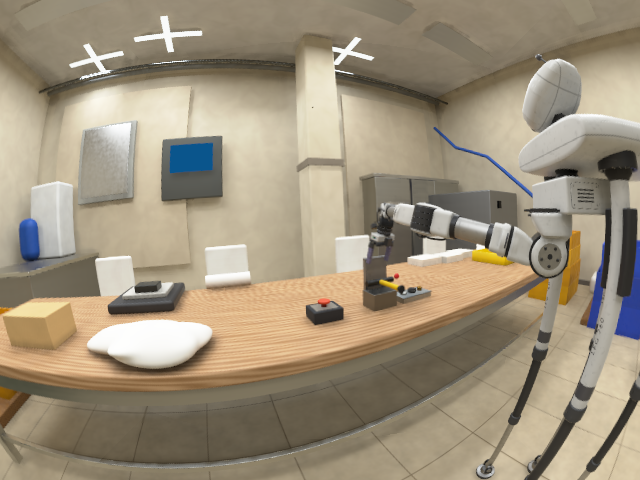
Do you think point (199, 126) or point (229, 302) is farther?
point (199, 126)

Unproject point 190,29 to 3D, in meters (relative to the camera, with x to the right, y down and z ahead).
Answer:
(-1.943, -3.159, 2.512)

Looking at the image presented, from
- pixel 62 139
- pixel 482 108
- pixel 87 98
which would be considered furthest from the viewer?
pixel 482 108

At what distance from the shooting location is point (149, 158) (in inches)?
127.73

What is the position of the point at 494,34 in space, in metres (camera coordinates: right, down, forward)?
(2.885, -3.398, 2.474)

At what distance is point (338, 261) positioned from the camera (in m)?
2.799

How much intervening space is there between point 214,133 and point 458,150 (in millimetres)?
5168

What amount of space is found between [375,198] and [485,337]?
2917 mm

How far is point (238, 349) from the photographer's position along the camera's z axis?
772mm

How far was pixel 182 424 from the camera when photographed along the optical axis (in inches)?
43.42

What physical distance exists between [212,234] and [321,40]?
3.647m

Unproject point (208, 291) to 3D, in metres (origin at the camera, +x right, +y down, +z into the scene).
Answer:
(-0.711, 0.328, 1.487)

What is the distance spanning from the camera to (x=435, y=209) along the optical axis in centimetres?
64.8

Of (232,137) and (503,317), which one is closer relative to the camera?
(503,317)

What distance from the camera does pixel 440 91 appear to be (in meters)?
4.958

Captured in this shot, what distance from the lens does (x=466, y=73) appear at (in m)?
3.934

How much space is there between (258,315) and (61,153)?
4791 millimetres

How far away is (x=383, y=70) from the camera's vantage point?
4.284 meters

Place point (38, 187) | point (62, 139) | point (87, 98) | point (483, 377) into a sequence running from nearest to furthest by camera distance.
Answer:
point (483, 377) → point (38, 187) → point (62, 139) → point (87, 98)

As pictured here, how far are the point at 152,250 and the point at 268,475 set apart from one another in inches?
142.56

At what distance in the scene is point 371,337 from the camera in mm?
832

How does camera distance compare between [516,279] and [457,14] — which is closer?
[516,279]

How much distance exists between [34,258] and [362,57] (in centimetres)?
641.2
